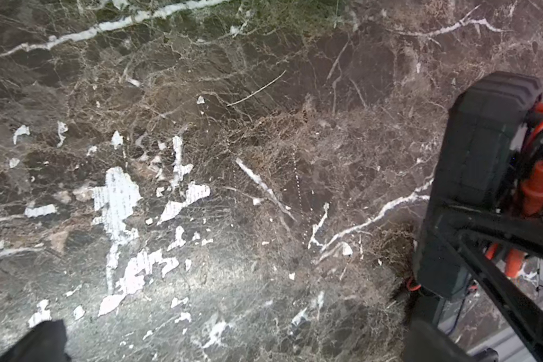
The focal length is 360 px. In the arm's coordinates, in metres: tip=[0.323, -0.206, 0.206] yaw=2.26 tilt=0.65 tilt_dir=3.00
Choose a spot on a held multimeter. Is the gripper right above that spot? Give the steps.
Held multimeter: pixel (476, 164)
Going straight down, the gripper lands at: (108, 201)
Error right in the picture ≈ 0.143 m
Error up in the picture ≈ 0.035 m
Picture right, in the arm's axes = (cos(yaw), sin(yaw)) = (cos(2.26), sin(2.26)) = (-0.636, 0.772)
Picture up, in the arm's axes = (-sin(yaw), cos(yaw)) = (-0.772, -0.636)
Move = error right × picture right + error up × picture up = 0.143 × (-0.636, 0.772) + 0.035 × (-0.772, -0.636) = (-0.118, 0.088) m
New position = tip + move = (0.323, -0.206) + (-0.118, 0.088) = (0.205, -0.118) m
Distance to move = √((-0.118)² + 0.088²) = 0.147 m
Lined up (within 0.02 m)? 0.147 ≥ 0.02, so no
